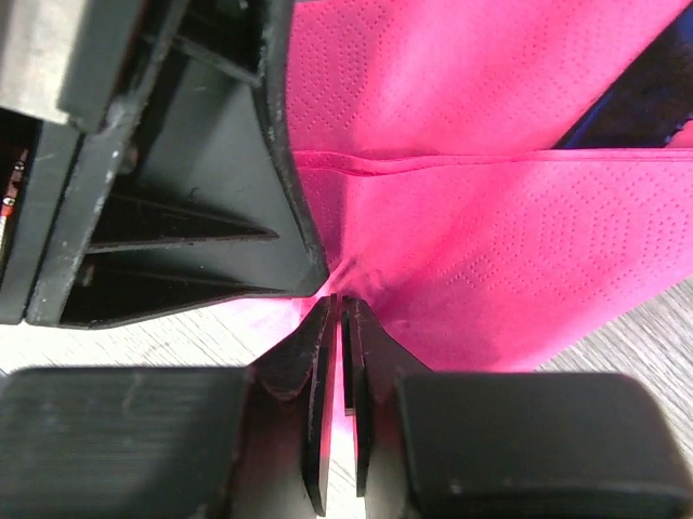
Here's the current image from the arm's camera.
<question>If the photo were mistakenly rotated 180 degrees and then flipped top-to-bottom, which side of centre would the dark handle at 650,103 be on, left or right?</question>
<answer>left</answer>
<question>Is the napkin at 487,249 neither left of the centre nor in the exact middle of the photo?</question>
<answer>yes</answer>
